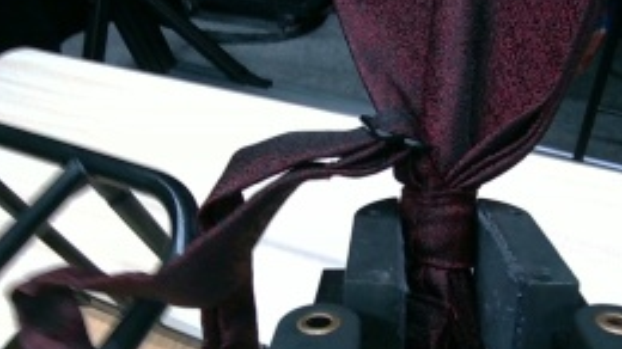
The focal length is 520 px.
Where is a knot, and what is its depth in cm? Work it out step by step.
Pixel: (438, 211)
Edges: (437, 192), (437, 266)
Apparent size = 266 - 192 = 74 px
Physical size ≈ 1.4 cm
Distance = focal length · physical size / apparent size = 520 · 1.4 / 74 = 9.8 cm
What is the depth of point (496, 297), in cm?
8.4
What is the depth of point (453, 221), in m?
0.095
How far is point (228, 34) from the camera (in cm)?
161.9
